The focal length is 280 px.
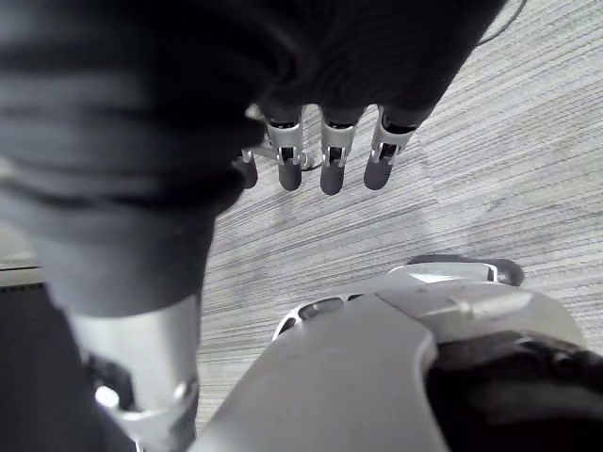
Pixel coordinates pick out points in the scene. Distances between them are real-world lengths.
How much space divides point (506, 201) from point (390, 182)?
0.196 meters

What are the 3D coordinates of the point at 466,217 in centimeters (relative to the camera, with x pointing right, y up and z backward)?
(30.6, 3.6, -50.3)

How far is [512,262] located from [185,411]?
55.0 cm

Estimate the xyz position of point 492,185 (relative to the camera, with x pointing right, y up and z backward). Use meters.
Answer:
(0.336, 0.087, -0.481)

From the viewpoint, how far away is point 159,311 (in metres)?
0.068

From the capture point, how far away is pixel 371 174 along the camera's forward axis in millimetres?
184

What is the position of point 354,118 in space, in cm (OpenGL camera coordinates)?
(2.3, 4.6, -11.0)

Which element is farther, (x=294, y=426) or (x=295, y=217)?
(x=295, y=217)

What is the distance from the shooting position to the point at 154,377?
0.075 meters

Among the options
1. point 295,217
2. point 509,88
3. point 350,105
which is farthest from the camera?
point 295,217

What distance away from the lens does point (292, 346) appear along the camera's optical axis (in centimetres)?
11.1

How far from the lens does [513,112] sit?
0.462 meters

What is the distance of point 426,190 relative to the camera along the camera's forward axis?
0.539m

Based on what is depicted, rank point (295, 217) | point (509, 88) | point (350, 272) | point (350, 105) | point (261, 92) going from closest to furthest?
point (261, 92) < point (350, 105) < point (509, 88) < point (350, 272) < point (295, 217)

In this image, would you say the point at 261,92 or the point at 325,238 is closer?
the point at 261,92

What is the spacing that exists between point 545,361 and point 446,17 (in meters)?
0.103

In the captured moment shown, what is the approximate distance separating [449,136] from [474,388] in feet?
1.754

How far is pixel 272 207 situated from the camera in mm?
762

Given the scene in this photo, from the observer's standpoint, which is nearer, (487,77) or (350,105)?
(350,105)

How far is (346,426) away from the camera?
0.070 metres

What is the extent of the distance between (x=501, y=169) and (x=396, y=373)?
0.526 metres

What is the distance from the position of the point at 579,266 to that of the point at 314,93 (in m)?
0.556

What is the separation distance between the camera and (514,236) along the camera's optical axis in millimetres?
467
